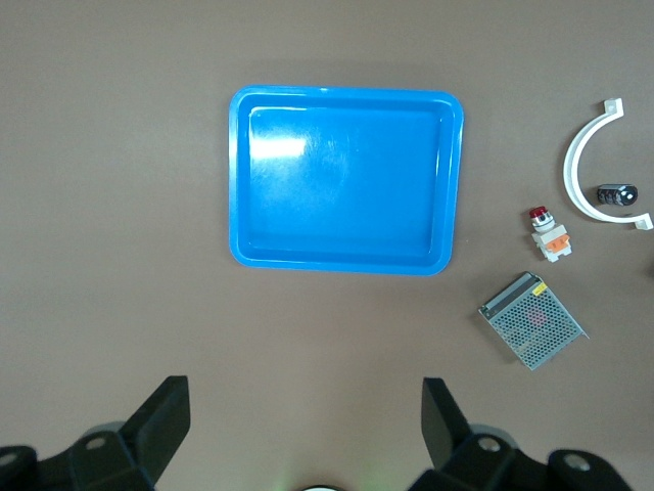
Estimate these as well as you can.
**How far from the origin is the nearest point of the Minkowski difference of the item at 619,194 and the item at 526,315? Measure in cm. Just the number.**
14.2

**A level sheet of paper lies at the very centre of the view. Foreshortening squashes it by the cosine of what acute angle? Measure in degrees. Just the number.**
10

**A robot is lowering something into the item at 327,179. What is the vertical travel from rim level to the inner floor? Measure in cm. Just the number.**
2.8

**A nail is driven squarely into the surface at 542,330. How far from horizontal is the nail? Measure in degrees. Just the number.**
82

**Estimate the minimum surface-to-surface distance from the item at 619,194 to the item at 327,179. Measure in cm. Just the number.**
21.3

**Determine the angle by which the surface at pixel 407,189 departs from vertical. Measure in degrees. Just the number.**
90

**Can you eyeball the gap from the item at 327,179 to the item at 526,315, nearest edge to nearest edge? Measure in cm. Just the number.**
9.5

